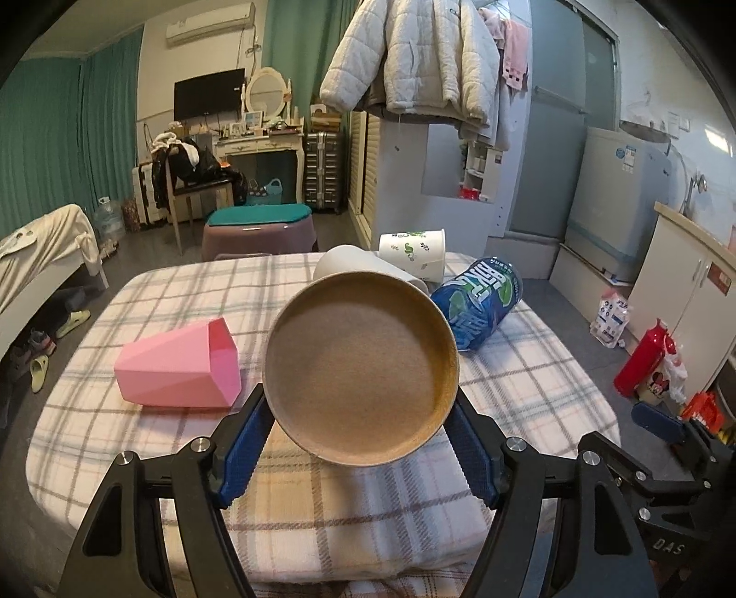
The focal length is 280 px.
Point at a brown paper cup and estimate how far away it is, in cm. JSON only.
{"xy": [361, 368], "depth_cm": 11.0}
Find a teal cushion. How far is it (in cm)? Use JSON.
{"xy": [284, 212], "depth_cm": 75.7}
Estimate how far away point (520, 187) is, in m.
1.220
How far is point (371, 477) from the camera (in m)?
0.160
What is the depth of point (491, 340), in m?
0.274
